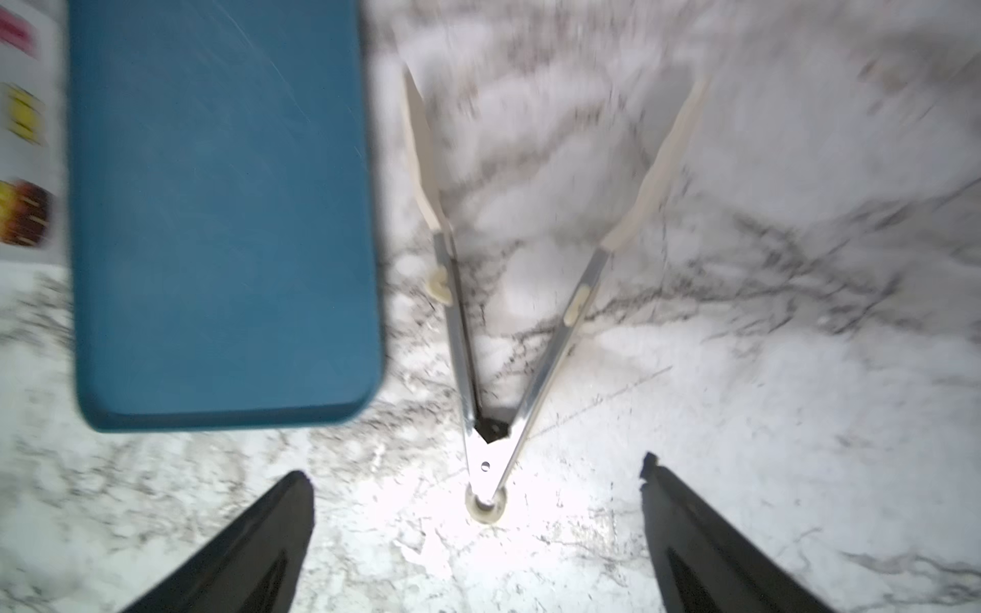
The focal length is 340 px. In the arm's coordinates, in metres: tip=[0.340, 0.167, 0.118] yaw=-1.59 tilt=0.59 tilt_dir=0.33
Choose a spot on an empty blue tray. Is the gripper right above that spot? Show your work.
Empty blue tray: pixel (213, 212)
Spot straight below the gripper: (521, 409)
Offset right in the picture ≈ -0.224 m
Offset up in the picture ≈ 0.121 m
Picture right, in the arm's axes = (cos(yaw), sin(yaw)) = (cos(-1.59), sin(-1.59)) = (-0.019, -1.000)
Picture up, in the arm's axes = (-sin(yaw), cos(yaw)) = (1.000, -0.019)
Move = offset right × picture right + offset up × picture up = -0.224 × (-0.019, -1.000) + 0.121 × (1.000, -0.019) = (0.125, 0.222) m
Goal = tip + move = (0.340, 0.167) + (0.125, 0.222) = (0.465, 0.389) m
Length of the move = √(0.125² + 0.222²) = 0.255 m
Lined up (within 0.02 m)? 0.255 ≥ 0.02, so no
